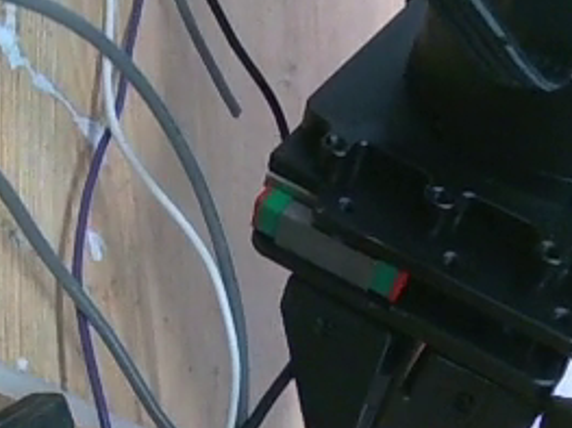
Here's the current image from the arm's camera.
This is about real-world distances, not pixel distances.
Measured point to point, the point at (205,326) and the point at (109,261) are 0.04 m apart.
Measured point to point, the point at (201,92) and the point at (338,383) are 0.10 m apart.
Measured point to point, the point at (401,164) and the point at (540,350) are 0.04 m apart.
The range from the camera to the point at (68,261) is 0.18 m.
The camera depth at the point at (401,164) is 0.15 m.
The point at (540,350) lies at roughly 0.15 m from the camera.
